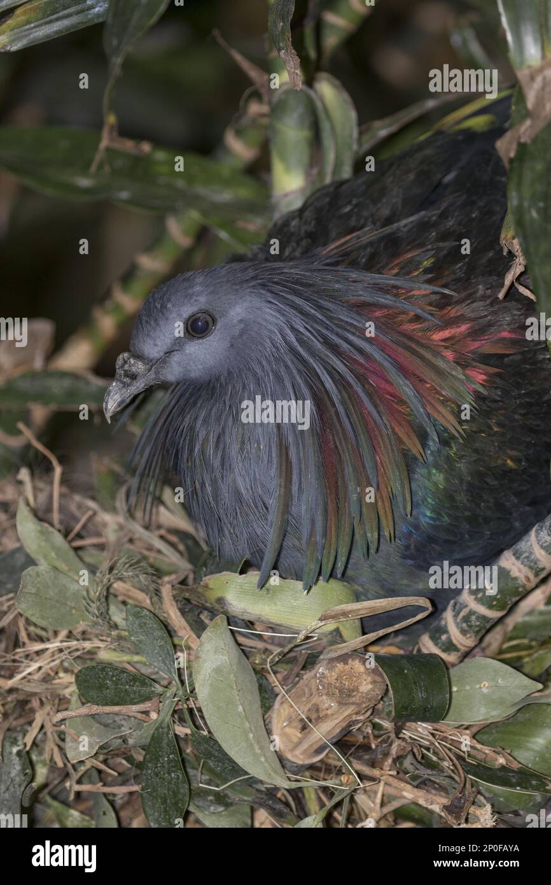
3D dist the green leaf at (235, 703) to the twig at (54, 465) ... 175 mm.
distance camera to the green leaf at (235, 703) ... 488 mm.
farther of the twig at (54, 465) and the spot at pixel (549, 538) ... The twig at (54, 465).
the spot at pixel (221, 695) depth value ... 489 mm.
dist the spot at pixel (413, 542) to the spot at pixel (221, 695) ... 98 mm.
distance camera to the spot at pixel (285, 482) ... 511 mm.
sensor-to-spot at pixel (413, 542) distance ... 531 mm.
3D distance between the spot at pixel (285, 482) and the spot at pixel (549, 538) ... 97 mm.
